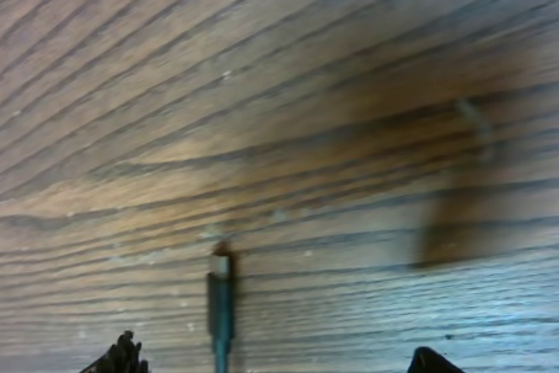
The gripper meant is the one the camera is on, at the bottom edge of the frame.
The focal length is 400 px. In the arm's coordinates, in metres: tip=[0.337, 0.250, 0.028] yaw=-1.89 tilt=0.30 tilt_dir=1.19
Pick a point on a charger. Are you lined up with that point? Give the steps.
Charger: pixel (221, 305)
Going straight down, the gripper lands at: (317, 288)
Error right in the image ≈ -0.033 m
Error up in the image ≈ -0.012 m
Image right, in the arm's axes = (cos(yaw), sin(yaw)) = (cos(-1.89), sin(-1.89)) = (-0.314, -0.949)
Image up, in the arm's axes = (-sin(yaw), cos(yaw)) = (0.949, -0.314)
Move = error right · image right + error up · image up = -0.033 · (-0.314, -0.949) + (-0.012) · (0.949, -0.314) = (-0.001, 0.035) m
New position = tip + move = (0.337, 0.250) + (-0.001, 0.035) = (0.336, 0.285) m
Length of the move = √((-0.001)² + 0.035²) = 0.035 m
Lined up (within 0.02 m)? 0.035 ≥ 0.02, so no
